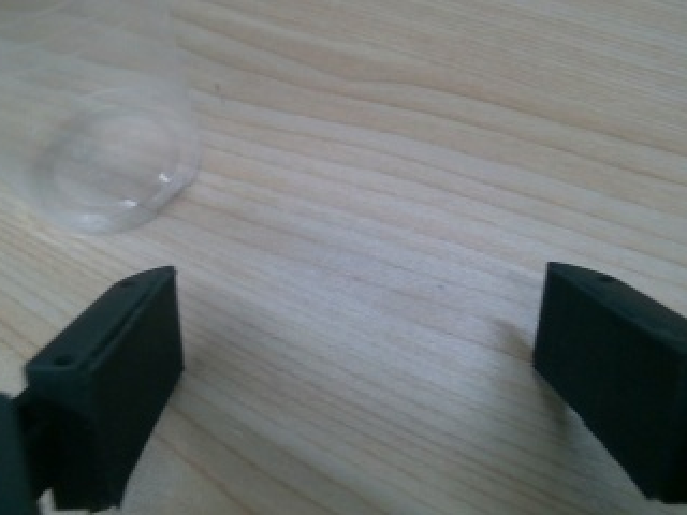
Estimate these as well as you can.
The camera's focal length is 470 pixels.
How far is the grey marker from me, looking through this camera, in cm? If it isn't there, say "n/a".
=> n/a
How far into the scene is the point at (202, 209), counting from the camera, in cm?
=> 12.4cm
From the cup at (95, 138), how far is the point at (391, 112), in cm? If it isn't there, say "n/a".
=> 8.9cm
